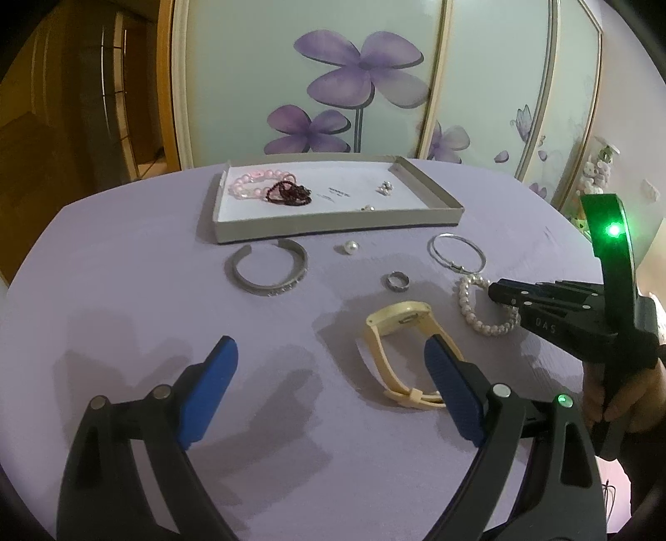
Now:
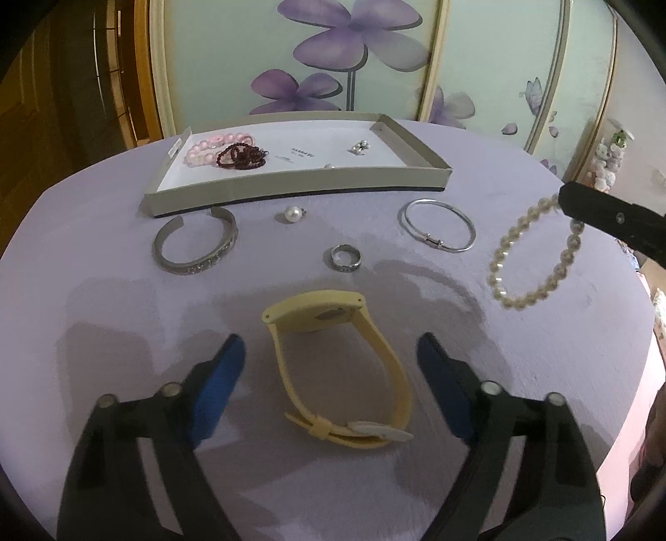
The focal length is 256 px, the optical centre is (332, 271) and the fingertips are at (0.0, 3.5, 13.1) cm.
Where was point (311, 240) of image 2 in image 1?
[369, 268]
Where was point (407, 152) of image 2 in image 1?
[425, 192]
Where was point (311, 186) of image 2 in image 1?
[360, 224]
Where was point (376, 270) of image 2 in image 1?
[422, 290]
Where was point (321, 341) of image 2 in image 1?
[397, 339]
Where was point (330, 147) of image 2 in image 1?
[361, 187]
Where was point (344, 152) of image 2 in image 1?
[373, 192]
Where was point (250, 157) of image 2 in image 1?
[298, 195]
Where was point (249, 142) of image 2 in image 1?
[292, 180]
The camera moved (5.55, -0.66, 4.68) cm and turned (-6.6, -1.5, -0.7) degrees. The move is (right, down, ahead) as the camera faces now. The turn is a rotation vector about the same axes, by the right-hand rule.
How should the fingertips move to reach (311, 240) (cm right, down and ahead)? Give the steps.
Match in image 1: (369, 268)
Lens distortion: small
With the camera's turn undone = (369, 268) rotated by (6.6, 1.5, 0.7) degrees = (376, 239)
Parallax in x = 376 - 311 = 65 px
Pixels from centre = 376 - 332 = 44 px
Depth = (focal length · move right - pixels from centre · move ahead) / parallax = (256 · 5.55 - 44 · 4.68) / 65 = (1420.8 - 205.92) / 65 = 1214.88 / 65 = 18.7 cm
Right of the camera = (x - centre x) · depth / focal length = (311 - 332) · 18.7 / 256 = -1.5 cm
Down from the camera = (y - centre y) · depth / focal length = (240 - 271) · 18.7 / 256 = -2.3 cm
From the fingertips = (right, down, depth) - fingertips = (-1.5, -2.3, 18.7) - (0.0, 3.5, 13.1) = (-1.5, -5.8, 5.6) cm
Between the fingers? no
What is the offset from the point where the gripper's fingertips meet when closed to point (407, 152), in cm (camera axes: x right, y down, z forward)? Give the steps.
Match in image 1: (425, 192)
Lens distortion: large, but it mostly cancels out here
With the camera's turn undone = (425, 192) rotated by (6.6, 1.5, 0.7) degrees = (438, 159)
Parallax in x = 438 - 407 = 31 px
Pixels from centre = 438 - 332 = 106 px
Depth = (focal length · move right - pixels from centre · move ahead) / parallax = (256 · 5.55 - 106 · 4.68) / 31 = (1420.8 - 496.08) / 31 = 924.72 / 31 = 29.8 cm
Right of the camera ≈ 9.8 cm
Down from the camera ≈ -15.6 cm
From the fingertips = (right, down, depth) - fingertips = (9.8, -15.6, 29.8) - (0.0, 3.5, 13.1) = (9.8, -19.1, 16.7) cm
Between the fingers? no
